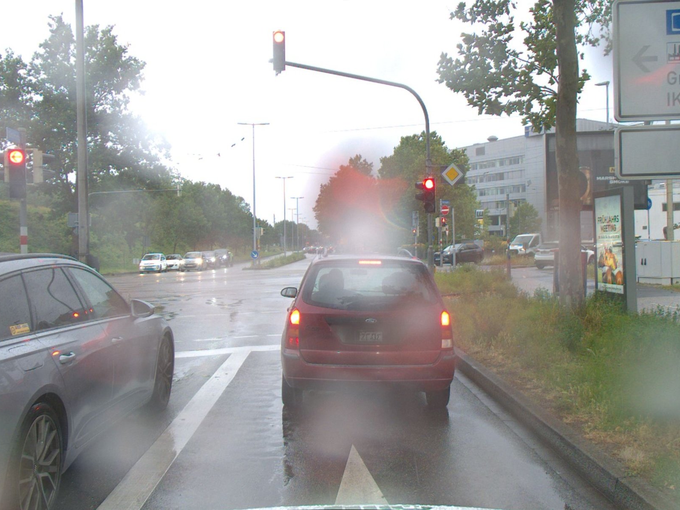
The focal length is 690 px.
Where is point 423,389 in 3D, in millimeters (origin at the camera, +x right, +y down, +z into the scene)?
(731, 1125, 6036)

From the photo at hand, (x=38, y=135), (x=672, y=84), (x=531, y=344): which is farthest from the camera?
(x=38, y=135)

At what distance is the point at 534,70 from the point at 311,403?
390cm

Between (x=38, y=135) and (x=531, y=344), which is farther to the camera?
(x=38, y=135)

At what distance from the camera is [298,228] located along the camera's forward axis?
608cm

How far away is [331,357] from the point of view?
6066 millimetres

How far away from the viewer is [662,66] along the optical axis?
6.72m

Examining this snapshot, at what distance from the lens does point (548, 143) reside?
708cm

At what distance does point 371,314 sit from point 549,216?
2.29 m

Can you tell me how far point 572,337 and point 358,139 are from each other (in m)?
9.39

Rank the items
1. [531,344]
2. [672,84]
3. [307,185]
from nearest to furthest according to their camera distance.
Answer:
[307,185]
[672,84]
[531,344]

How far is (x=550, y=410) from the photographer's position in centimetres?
622

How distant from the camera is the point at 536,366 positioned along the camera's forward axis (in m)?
8.02

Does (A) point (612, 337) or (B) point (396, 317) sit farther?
(A) point (612, 337)

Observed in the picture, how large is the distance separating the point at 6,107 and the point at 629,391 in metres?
63.0

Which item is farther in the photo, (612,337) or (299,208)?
(612,337)

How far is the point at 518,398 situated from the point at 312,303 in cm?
230

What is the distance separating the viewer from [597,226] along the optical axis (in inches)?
277

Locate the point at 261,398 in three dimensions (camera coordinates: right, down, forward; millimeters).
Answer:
(-688, 1201, 6036)

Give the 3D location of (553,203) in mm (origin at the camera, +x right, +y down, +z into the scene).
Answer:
(2199, -505, 7033)

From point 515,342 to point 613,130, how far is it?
124 inches

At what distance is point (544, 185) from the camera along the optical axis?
7059 mm

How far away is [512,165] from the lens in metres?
7.23
